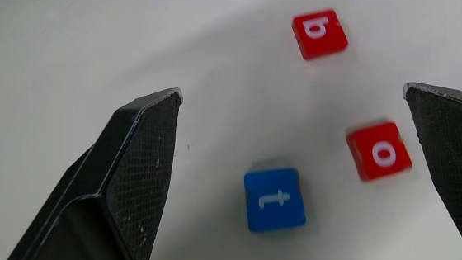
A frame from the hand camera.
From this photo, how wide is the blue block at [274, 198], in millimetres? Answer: 28 mm.
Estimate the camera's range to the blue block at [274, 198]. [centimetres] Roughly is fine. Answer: 17 cm.
